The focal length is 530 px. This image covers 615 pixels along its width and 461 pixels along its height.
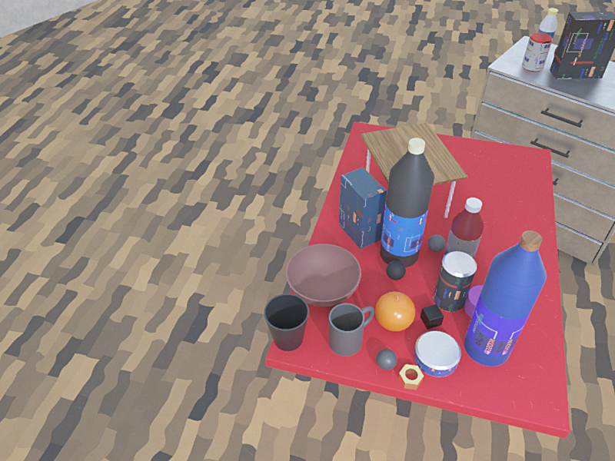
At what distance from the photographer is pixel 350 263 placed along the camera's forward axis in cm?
115.3

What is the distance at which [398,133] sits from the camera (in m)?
1.31

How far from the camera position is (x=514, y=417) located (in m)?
0.94

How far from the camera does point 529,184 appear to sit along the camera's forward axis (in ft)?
4.54

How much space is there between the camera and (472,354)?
1020mm

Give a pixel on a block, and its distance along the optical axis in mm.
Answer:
[431,316], 1058 mm

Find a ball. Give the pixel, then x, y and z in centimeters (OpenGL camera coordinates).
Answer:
(386, 359), at (14.6, -23.9, -98.8)

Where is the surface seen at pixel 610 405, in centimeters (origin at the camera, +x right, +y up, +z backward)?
(94.7, -54.8, -166.8)

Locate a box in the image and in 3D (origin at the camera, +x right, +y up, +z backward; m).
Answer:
(361, 207), at (0.116, 0.049, -1.144)

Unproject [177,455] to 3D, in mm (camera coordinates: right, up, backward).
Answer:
(-386, -666, -1579)

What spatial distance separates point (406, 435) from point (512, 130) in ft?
3.73

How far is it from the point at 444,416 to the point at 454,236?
79.6 centimetres

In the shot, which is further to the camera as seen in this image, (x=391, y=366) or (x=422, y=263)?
(x=422, y=263)

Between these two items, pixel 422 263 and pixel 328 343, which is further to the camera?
pixel 422 263

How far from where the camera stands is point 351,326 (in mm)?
1067

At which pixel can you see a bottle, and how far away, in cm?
(506,301), 87.8 cm

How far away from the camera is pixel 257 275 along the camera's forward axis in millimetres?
2057

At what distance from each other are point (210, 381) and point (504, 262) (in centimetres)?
117.8

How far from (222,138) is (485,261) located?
1.78 m

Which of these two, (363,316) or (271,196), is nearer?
(363,316)

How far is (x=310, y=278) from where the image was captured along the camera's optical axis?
1.17m
